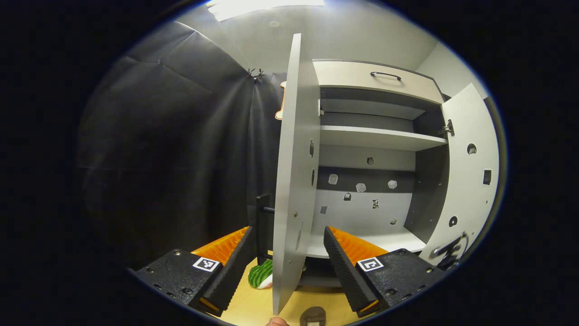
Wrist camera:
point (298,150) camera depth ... 17.9 cm
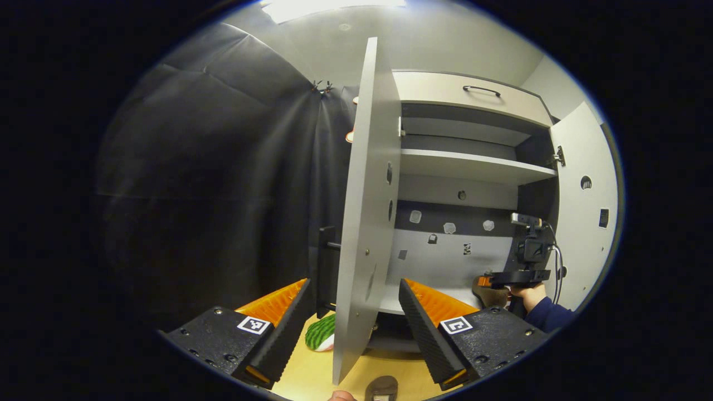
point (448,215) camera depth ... 59.2 cm
